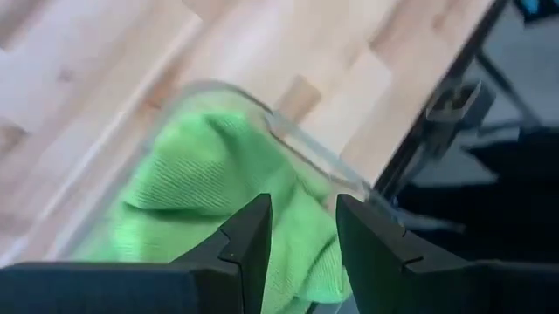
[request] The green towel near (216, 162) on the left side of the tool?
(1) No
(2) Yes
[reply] 2
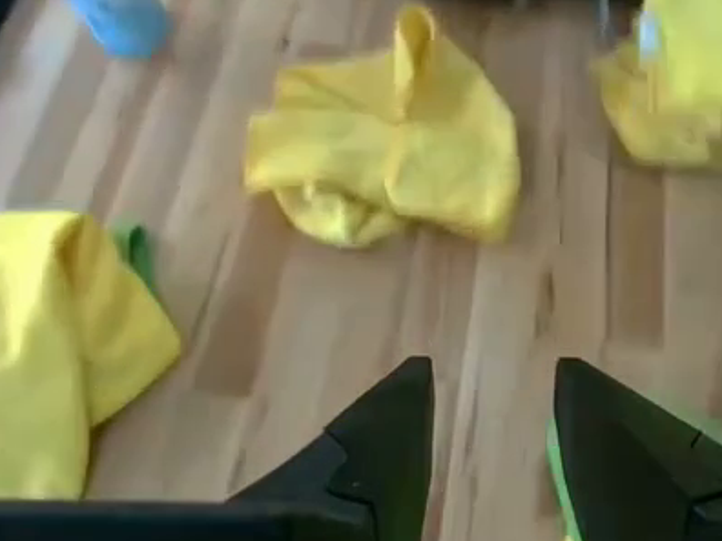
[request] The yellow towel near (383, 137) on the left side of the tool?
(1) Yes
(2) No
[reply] 1
